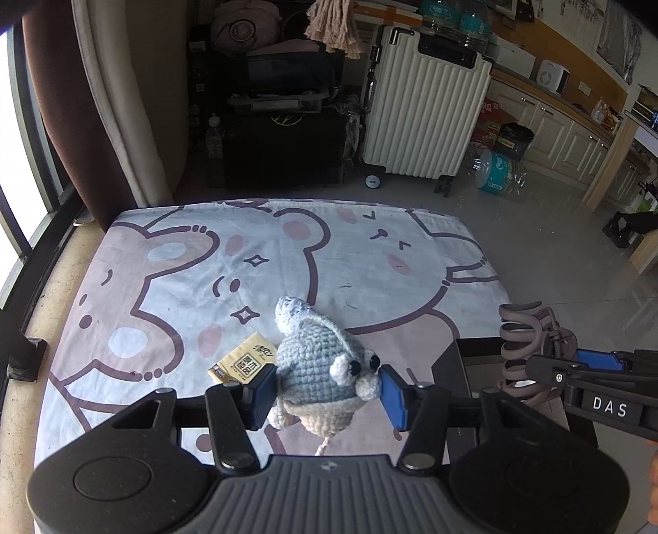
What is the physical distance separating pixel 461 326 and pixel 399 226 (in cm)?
22.5

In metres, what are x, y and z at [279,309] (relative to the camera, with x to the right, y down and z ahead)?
(-0.057, 0.013, 0.359)

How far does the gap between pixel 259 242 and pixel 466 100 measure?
78.5cm

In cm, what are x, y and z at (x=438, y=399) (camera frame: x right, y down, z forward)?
(3.5, 3.2, 9.0)

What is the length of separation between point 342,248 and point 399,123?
0.575m

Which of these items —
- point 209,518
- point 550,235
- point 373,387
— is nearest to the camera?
point 209,518

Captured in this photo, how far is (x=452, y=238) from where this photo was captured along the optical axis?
1.811ft

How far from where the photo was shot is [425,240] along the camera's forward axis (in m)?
0.533

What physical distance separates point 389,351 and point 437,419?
0.306 meters

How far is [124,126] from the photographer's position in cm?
34.9

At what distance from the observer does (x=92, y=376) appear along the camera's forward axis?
0.301 metres

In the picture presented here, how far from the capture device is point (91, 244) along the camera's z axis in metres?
0.521

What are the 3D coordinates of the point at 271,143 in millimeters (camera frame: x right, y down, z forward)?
(-153, -423, 750)

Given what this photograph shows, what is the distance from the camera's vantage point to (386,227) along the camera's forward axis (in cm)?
53.9

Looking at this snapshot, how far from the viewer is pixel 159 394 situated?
0.085 m

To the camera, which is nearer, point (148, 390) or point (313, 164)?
point (148, 390)

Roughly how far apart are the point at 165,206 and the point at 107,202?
129 millimetres

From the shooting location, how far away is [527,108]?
3.748 feet

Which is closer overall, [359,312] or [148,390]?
[148,390]

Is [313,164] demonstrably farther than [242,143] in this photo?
Yes

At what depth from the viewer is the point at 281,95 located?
2.365ft

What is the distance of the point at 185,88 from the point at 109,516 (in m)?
0.997

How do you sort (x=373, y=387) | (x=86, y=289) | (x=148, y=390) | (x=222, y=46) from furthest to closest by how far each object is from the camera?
(x=222, y=46)
(x=86, y=289)
(x=148, y=390)
(x=373, y=387)
